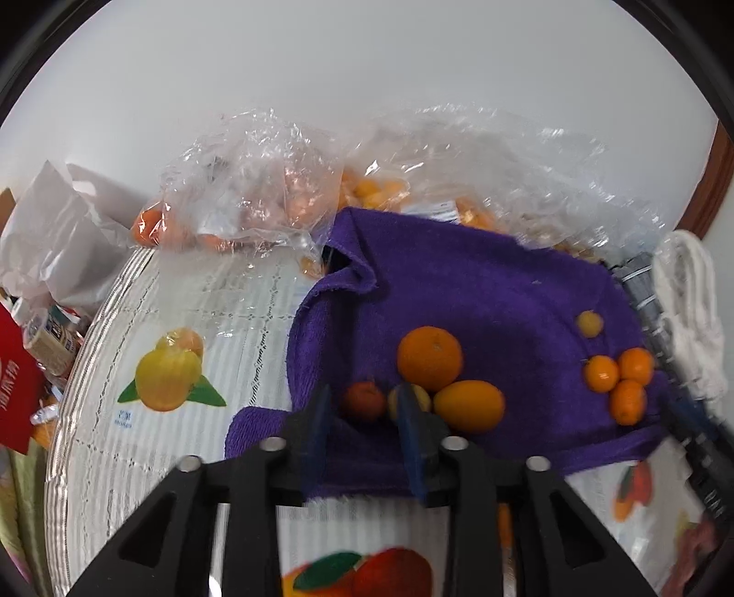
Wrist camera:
Prompt: What's the camera's distance to the spot at pixel x=562, y=374? Round it.
Response: Roughly 7 in

Prompt: Using depth, how far is the spot at pixel x=464, y=127 from the spot at pixel x=562, y=374? Round it.
Response: Roughly 10 in

Prompt: Find the distance between the spot at pixel x=376, y=421 and the spot at pixel x=303, y=427. Round it.
Response: Roughly 3 in

Prompt: I'm trying to figure out if the spot at pixel x=444, y=391 or the spot at pixel x=385, y=295 is closer to the camera. Which?
Response: The spot at pixel x=444, y=391

Prompt: checking depth order, the spot at pixel x=464, y=127 or the spot at pixel x=331, y=378 nearer the camera?
Response: The spot at pixel x=331, y=378

Prompt: does the camera sit more than 4 in from the spot at pixel x=376, y=421
True or false?
Response: True

Prompt: distance from camera to the spot at pixel x=303, y=427? Round it.
Response: Roughly 3 in

